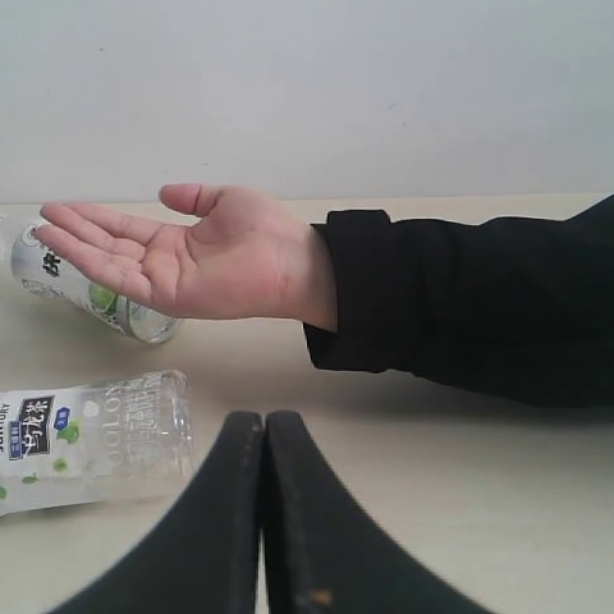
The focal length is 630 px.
The distance from the fingertips to the blue-white bottle at column 7, row 441 is 23.6 centimeters.
